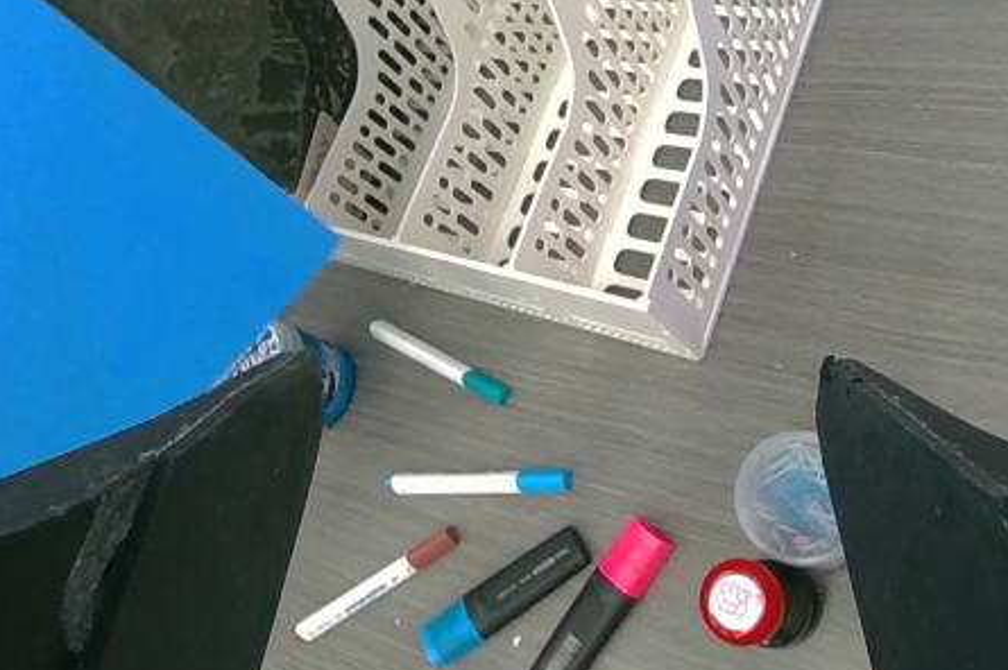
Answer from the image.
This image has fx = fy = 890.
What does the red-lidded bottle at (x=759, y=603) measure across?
3.4 centimetres
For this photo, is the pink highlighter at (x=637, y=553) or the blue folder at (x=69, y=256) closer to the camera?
The blue folder
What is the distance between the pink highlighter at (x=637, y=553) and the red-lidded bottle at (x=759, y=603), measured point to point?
9.9 centimetres
